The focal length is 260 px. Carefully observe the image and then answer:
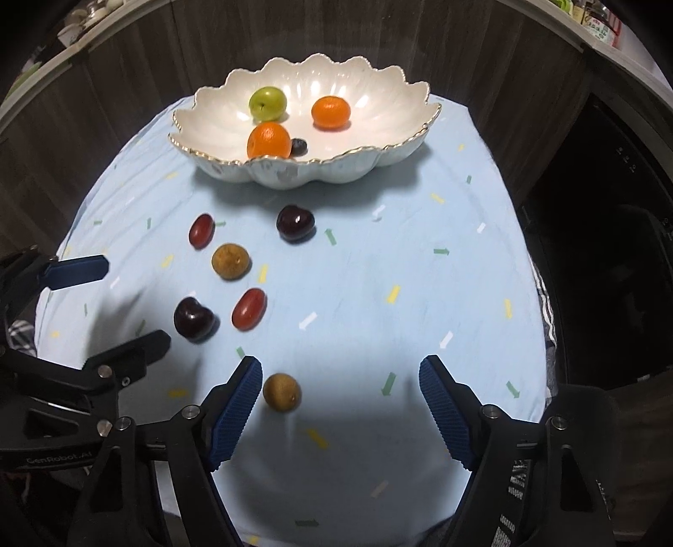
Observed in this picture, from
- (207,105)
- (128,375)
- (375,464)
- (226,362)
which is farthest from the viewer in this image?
(207,105)

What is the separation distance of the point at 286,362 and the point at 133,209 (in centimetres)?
25.1

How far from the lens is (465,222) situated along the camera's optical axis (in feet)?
0.696

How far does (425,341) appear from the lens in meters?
0.169

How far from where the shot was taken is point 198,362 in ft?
0.516

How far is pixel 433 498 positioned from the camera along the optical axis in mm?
122

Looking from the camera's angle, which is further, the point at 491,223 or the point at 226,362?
the point at 491,223

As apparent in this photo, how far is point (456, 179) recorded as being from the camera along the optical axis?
0.778 feet

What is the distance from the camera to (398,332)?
0.171 meters

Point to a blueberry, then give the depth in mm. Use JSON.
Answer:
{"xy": [298, 147], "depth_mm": 233}

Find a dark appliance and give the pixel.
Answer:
(622, 210)

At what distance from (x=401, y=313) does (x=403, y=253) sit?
51 mm

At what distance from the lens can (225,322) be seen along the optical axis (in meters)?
0.171

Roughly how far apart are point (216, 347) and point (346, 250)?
4.71 inches

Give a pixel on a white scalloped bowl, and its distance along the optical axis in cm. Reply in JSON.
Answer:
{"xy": [403, 142], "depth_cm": 17.3}

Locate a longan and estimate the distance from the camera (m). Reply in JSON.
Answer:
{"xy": [282, 391], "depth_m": 0.138}

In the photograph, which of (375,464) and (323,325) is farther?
(323,325)

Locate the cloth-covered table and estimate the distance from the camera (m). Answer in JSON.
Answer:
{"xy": [420, 294], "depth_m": 0.184}

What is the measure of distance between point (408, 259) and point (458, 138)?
21.4 centimetres

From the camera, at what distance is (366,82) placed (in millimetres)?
270

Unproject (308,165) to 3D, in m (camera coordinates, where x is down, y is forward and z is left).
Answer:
(-0.087, 0.164, 0.022)

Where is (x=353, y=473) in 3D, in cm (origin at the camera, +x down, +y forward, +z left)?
(11.3, 13.1, -0.8)
